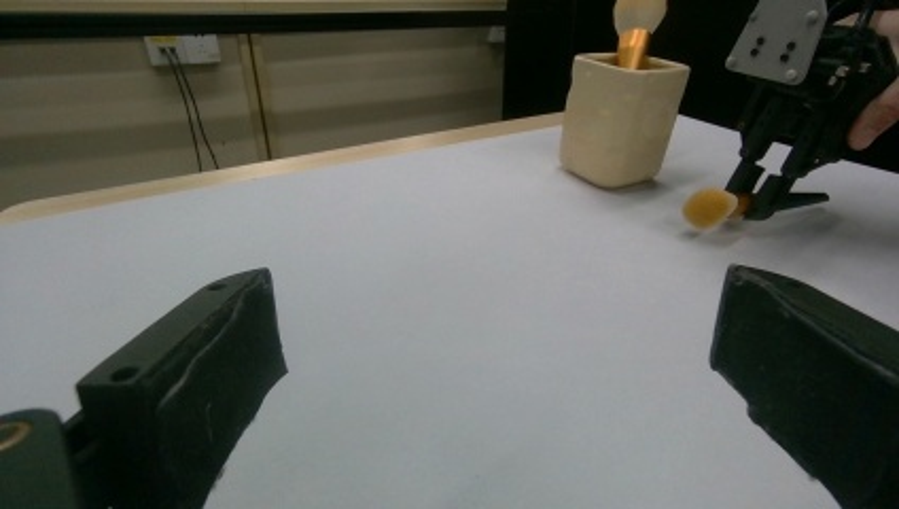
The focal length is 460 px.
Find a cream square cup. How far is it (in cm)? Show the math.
Position in the image: (622, 102)
Edges: (609, 188), (630, 71)
Span in the image = sqrt((630 - 609)**2 + (188 - 71)**2) = 119 px
Actual span ~ 10.2 cm
Distance from the camera = focal length * actual span / span in the image = 460 * 10.2 / 119 = 39.4 cm
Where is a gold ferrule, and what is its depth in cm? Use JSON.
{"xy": [635, 37], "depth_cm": 39.9}
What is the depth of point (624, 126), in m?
0.395
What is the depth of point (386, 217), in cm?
37.0
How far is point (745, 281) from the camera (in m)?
0.083
